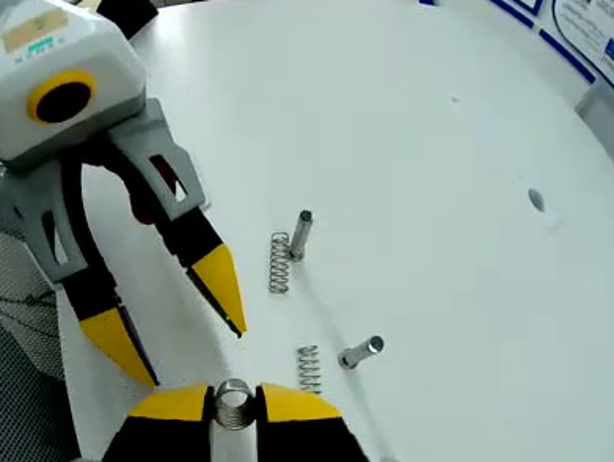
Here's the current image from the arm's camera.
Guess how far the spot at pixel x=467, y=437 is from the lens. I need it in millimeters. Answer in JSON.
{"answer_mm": 226}
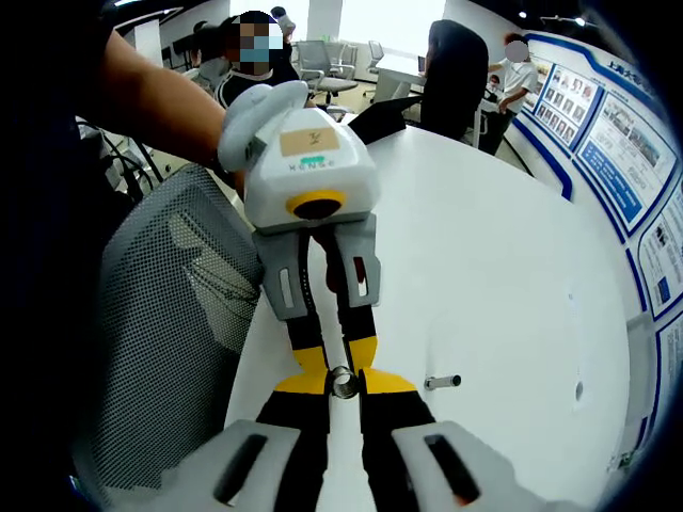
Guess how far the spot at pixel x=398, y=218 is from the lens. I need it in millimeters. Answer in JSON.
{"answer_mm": 345}
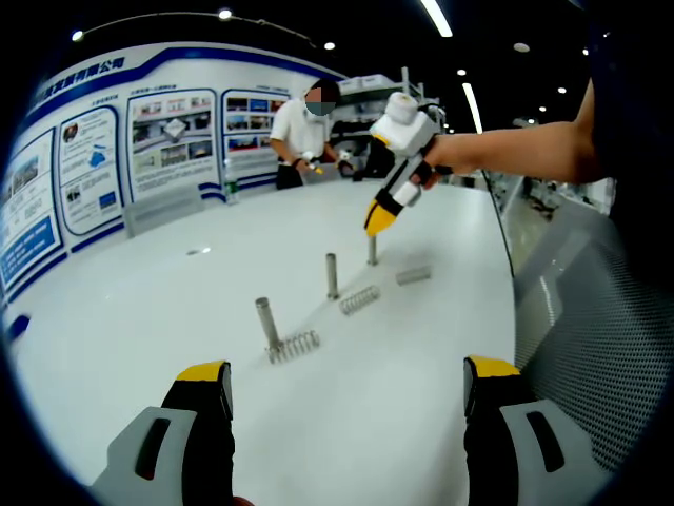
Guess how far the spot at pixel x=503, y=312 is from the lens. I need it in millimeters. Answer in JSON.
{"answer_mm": 222}
